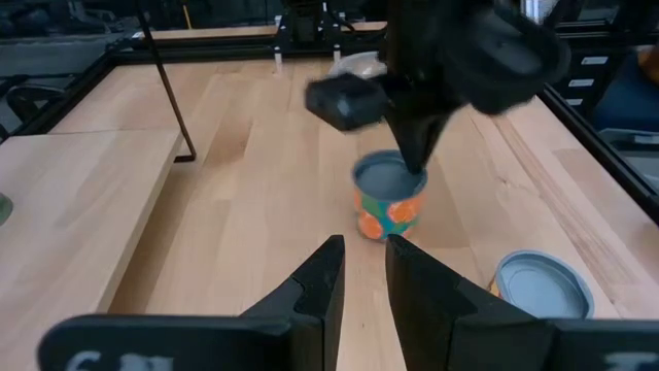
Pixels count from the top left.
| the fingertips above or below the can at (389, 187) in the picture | below |
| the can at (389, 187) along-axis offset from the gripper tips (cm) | 18.0 |
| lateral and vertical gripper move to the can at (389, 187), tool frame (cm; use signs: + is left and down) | [-4.0, 4.3] |
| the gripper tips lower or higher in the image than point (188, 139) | lower |
